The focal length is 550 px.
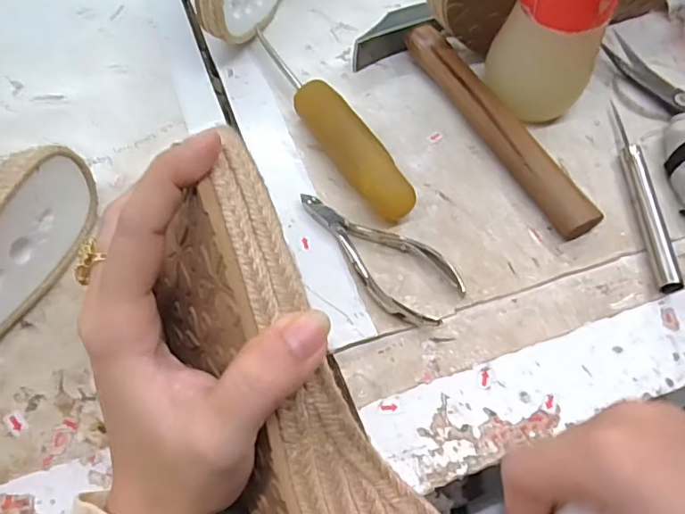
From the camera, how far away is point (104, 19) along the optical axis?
1.290 ft

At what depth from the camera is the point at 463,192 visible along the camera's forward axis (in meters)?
0.33

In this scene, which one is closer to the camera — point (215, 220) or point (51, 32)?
point (215, 220)

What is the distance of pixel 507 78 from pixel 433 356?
0.19 meters

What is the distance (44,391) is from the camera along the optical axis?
0.25 metres

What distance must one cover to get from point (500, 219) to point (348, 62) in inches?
6.23

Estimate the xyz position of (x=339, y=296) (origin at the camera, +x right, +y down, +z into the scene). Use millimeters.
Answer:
(-2, 21, 286)

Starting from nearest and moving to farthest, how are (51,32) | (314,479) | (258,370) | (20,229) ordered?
(258,370) → (314,479) → (20,229) → (51,32)

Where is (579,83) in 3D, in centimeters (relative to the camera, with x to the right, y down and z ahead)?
(14.7, -10.8, 34.0)

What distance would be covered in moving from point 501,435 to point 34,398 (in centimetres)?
21.4

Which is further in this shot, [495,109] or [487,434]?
[495,109]

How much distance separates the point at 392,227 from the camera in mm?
312

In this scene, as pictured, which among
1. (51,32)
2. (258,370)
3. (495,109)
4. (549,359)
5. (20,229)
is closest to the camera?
(258,370)

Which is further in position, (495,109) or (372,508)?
(495,109)

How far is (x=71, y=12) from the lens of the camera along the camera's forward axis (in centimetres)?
39.3

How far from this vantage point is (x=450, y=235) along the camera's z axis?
1.029 ft

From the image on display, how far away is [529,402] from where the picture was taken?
0.27m

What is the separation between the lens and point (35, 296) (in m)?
0.27

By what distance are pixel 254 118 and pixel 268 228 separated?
18.1 centimetres

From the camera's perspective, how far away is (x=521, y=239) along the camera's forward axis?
0.32m

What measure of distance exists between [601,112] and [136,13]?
1.096ft

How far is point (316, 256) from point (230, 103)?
12.9 centimetres

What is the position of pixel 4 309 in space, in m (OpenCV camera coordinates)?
(-0.156, 0.024, 0.253)
